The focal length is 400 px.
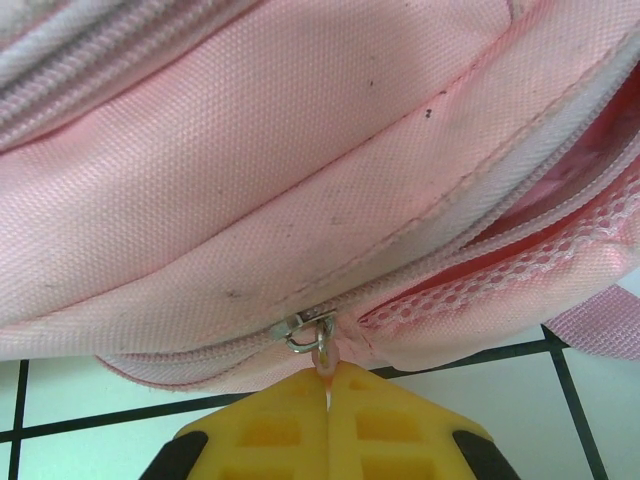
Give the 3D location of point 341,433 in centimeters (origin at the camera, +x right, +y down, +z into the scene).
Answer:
(0.3, 3.0, 6.3)

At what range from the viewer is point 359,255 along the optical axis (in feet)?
0.236

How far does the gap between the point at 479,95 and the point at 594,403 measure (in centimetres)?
11.3

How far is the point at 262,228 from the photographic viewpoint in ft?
0.221

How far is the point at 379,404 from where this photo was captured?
72 mm

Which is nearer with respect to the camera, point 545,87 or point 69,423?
point 545,87

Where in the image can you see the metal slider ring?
(305,331)

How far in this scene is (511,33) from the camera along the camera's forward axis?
64 mm

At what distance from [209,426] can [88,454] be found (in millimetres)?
113

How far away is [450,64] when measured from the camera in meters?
0.064

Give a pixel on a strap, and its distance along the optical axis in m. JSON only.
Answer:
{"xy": [600, 324], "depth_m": 0.125}

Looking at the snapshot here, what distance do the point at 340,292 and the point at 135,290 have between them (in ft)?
0.124

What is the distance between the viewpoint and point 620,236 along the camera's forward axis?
3.39 inches

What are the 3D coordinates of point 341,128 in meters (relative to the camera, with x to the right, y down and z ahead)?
(0.003, -0.018, 0.063)

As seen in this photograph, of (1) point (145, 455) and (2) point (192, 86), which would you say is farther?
(1) point (145, 455)

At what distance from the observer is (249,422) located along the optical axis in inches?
2.68

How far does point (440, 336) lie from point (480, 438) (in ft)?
0.115

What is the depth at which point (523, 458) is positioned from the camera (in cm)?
12.2

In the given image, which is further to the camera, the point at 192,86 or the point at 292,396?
the point at 292,396
